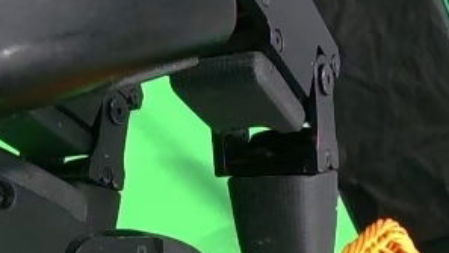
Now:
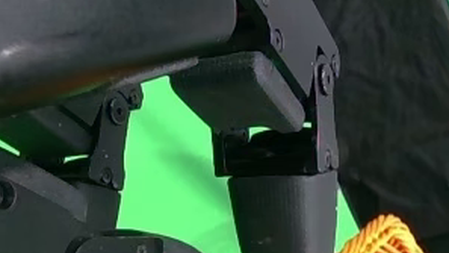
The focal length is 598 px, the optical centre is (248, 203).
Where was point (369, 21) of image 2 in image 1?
[367, 26]
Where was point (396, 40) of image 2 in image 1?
[394, 44]
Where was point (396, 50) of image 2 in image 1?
[394, 54]
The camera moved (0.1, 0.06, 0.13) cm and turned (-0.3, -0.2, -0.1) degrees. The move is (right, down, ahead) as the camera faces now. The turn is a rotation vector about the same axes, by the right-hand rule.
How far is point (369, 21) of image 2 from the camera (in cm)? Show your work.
In image 1: (367, 26)
Lens distortion: small
With the camera's turn undone = (367, 26) rotated by (0.3, 0.2, 0.1) degrees = (370, 23)
Disparity in y = 23 - 21 = 2 px, too small to triangulate
Estimated depth ≈ 75.5 cm
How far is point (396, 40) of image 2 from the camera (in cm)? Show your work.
In image 1: (394, 44)
Lens distortion: small
With the camera's turn undone = (394, 44) rotated by (0.3, 0.2, 0.1) degrees = (397, 41)
Disparity in x = 397 - 396 = 1 px, too small to triangulate
Estimated depth ≈ 74.7 cm
